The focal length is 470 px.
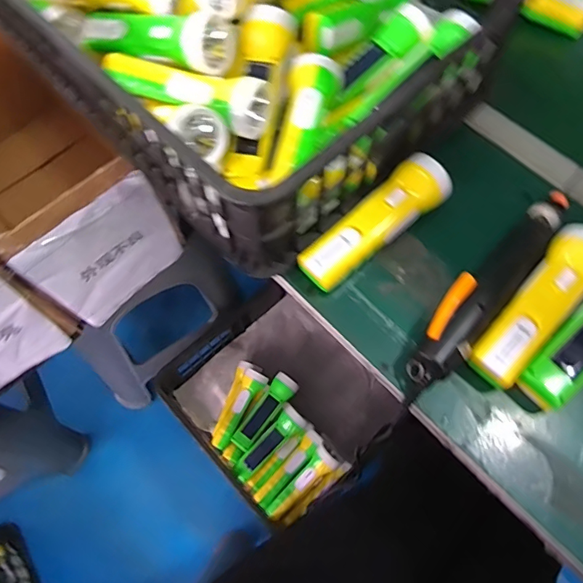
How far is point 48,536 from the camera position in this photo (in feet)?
3.611

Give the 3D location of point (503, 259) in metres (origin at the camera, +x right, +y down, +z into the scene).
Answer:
(0.209, -0.032, 0.467)

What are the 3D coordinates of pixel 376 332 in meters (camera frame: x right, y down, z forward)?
(0.083, 0.040, 0.459)

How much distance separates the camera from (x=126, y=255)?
0.671m

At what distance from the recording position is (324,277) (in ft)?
1.469

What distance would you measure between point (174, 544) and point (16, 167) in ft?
2.861

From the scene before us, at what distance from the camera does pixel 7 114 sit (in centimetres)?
86.8

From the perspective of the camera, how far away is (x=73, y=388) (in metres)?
1.185

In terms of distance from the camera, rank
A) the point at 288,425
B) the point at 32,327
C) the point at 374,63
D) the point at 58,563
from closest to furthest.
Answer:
the point at 374,63
the point at 32,327
the point at 288,425
the point at 58,563

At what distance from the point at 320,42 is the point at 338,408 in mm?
750

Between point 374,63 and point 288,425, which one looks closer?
point 374,63

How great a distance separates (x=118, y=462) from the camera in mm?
1168

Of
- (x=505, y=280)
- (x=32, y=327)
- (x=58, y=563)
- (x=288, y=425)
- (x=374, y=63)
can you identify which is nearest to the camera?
(x=505, y=280)

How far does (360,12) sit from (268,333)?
0.733 metres

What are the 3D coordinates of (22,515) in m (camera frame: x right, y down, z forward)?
(-0.628, 0.523, 1.103)

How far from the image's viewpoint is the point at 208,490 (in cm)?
113.1

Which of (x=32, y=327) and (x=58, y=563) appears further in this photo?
(x=58, y=563)

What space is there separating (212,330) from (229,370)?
0.117 metres

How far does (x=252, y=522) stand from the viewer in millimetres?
1071

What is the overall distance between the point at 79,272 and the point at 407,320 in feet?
1.409

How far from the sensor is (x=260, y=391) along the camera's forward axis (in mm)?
995

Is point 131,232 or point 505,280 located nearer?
point 505,280

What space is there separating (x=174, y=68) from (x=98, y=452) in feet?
3.310
